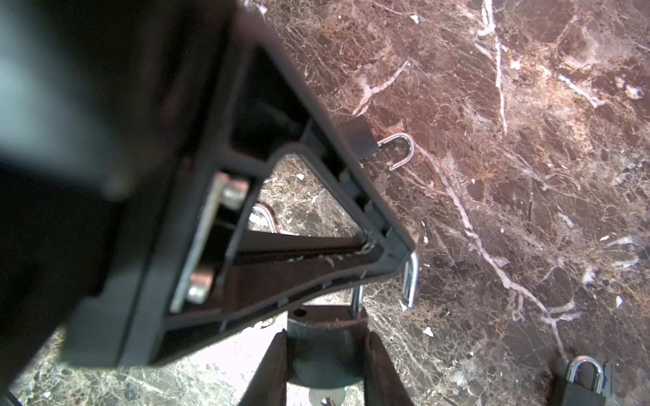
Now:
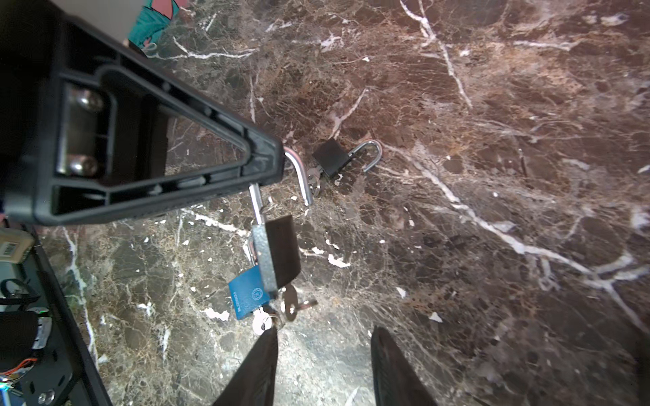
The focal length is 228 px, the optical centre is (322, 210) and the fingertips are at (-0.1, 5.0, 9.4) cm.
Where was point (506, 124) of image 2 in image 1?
[529, 164]
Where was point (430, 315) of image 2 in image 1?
[424, 329]
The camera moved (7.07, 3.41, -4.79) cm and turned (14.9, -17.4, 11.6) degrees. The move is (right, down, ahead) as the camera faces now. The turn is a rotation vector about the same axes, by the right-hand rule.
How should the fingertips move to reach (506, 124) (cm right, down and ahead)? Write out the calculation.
Match in image 1: (529, 164)
Lens distortion: small
Without the rotation = (529, 164) rotated by (-14.9, 17.4, -11.6) degrees = (674, 153)
Disparity in x = 674 - 506 = 168 px
Pixels from centre = 674 - 322 = 352 px
Depth = (focal length · move right - pixels from centre · move ahead) / disparity = (228 · 7.07 - 352 · (-4.79)) / 168 = (1611.96 - (-1686.08)) / 168 = 3298.04 / 168 = 19.6 cm
Right of the camera ≈ 15.9 cm
Down from the camera ≈ -7.0 cm
Offset = (right, down, depth) - fingertips = (15.9, -7.0, 19.6) - (-0.1, 5.0, 9.4) = (16.0, -12.0, 10.2) cm
Between the fingers? no
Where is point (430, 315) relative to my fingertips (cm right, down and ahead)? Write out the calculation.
Match in image 1: (424, 329)
Lens distortion: small
Without the rotation = (424, 329) rotated by (-14.9, 17.4, -11.6) degrees = (607, 423)
Disparity in x = 607 - 430 = 177 px
Pixels from centre = 607 - 322 = 285 px
Depth = (focal length · move right - pixels from centre · move ahead) / disparity = (228 · 7.07 - 285 · (-4.79)) / 177 = (1611.96 - (-1365.15)) / 177 = 2977.11 / 177 = 16.8 cm
Right of the camera ≈ 8.0 cm
Down from the camera ≈ 7.2 cm
Offset = (right, down, depth) - fingertips = (8.0, 7.2, 16.8) - (-0.1, 5.0, 9.4) = (8.1, 2.2, 7.4) cm
Between the fingers? no
